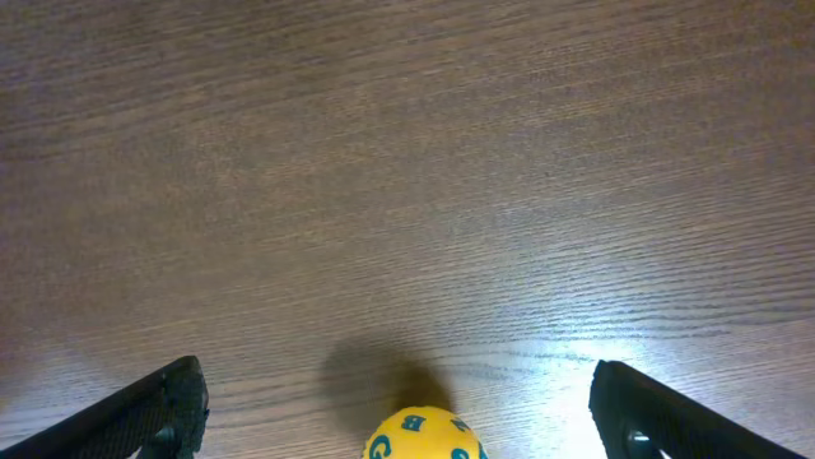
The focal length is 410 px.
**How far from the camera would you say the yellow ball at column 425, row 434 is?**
Approximately 19.3cm.

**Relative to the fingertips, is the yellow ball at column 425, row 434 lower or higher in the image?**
The yellow ball at column 425, row 434 is lower in the image.

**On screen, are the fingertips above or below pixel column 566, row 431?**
In the image, the fingertips are above pixel column 566, row 431.

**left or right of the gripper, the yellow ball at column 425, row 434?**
The yellow ball at column 425, row 434? right.

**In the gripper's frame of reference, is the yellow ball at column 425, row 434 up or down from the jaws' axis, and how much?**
Jog 9.7cm down.

